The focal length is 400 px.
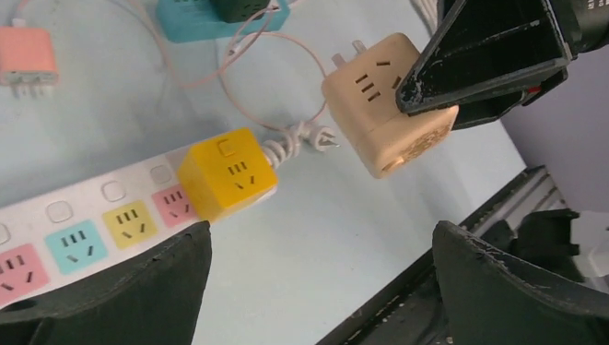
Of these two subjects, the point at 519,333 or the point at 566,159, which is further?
the point at 566,159

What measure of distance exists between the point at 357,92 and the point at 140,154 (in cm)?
26.5

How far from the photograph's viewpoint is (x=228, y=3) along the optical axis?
0.434 metres

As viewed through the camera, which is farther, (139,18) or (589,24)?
(139,18)

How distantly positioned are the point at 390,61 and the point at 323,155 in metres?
0.297

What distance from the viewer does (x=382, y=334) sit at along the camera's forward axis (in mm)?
451

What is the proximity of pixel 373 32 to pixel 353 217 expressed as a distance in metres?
0.323

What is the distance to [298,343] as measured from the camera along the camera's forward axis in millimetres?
403

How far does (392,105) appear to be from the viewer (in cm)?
20.3

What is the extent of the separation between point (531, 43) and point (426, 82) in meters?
0.055

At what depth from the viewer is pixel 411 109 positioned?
0.195m

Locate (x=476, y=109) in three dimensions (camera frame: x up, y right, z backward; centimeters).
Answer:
(4.2, 11.4, -25.6)

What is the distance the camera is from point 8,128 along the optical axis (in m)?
0.350

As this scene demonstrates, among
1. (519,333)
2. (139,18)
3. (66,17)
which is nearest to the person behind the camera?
(519,333)

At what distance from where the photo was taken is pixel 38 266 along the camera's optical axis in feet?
0.982

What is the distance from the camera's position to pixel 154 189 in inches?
14.12

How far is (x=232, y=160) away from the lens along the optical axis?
33.9cm

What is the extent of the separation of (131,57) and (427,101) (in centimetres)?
34.5

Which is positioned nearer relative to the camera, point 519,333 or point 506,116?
point 519,333

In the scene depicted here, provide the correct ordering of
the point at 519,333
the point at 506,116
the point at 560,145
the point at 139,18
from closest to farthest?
the point at 519,333 → the point at 139,18 → the point at 560,145 → the point at 506,116

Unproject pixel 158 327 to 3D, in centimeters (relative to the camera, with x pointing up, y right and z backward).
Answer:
(-4.0, -3.7, -10.3)

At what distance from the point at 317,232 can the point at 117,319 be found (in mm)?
381

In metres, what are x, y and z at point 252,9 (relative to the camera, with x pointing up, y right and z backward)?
(0.183, -0.057, -0.453)
